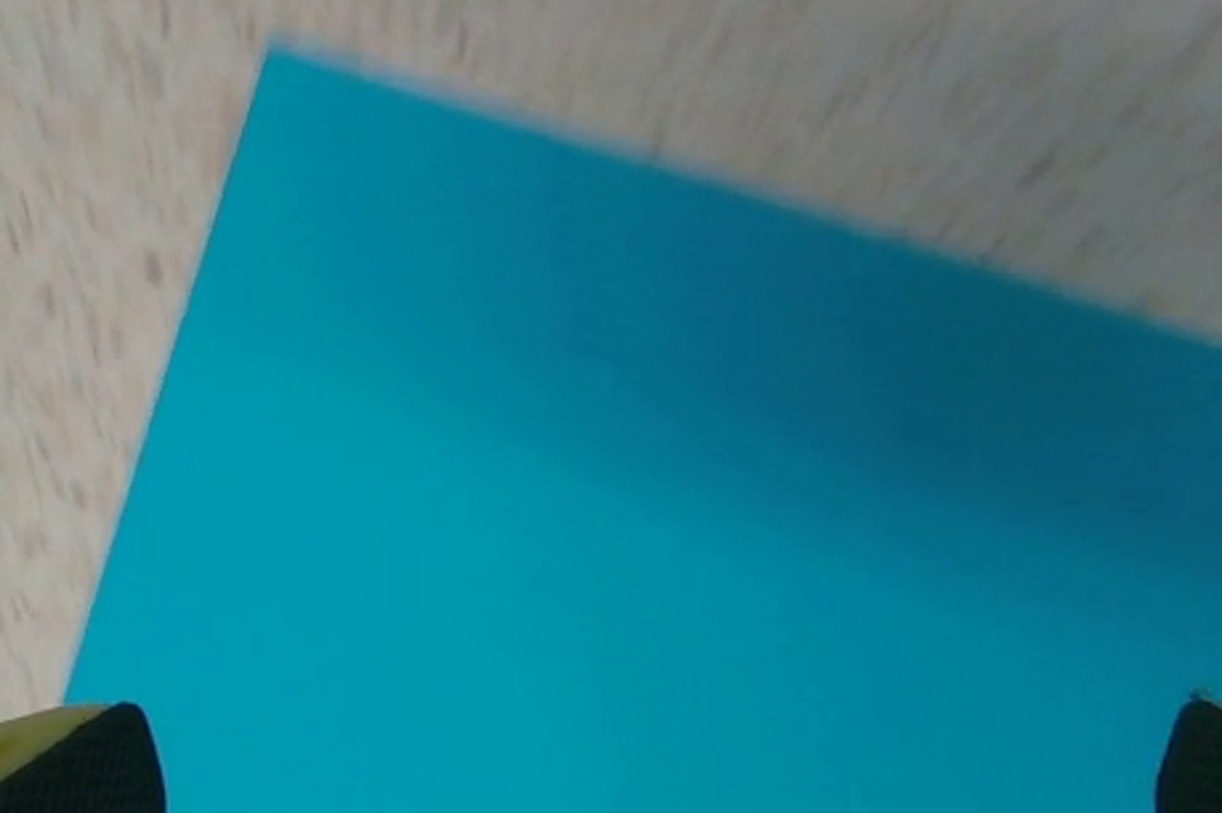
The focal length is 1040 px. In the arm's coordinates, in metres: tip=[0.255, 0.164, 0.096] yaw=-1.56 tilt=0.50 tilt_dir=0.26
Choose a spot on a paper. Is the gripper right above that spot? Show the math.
Paper: at (692, 599)
Going straight down, the gripper lands at: (724, 582)
Gap right in the image ≈ -0.006 m
Gap up in the image ≈ -0.003 m
Image right, in the arm's axes = (cos(yaw), sin(yaw)) = (cos(-1.56), sin(-1.56)) = (0.011, -1.000)
Image up, in the arm's axes = (-sin(yaw), cos(yaw)) = (1.000, 0.011)
Move = gap right * image right + gap up * image up = -0.006 * (0.011, -1.000) + (-0.003) * (1.000, 0.011) = (-0.003, 0.006) m
Goal = tip + move = (0.255, 0.164) + (-0.003, 0.006) = (0.252, 0.170) m
Length of the move = sqrt((-0.003)^2 + 0.006^2) = 0.007 m
Lined up (within 0.02 m)? 0.007 < 0.02, so yes
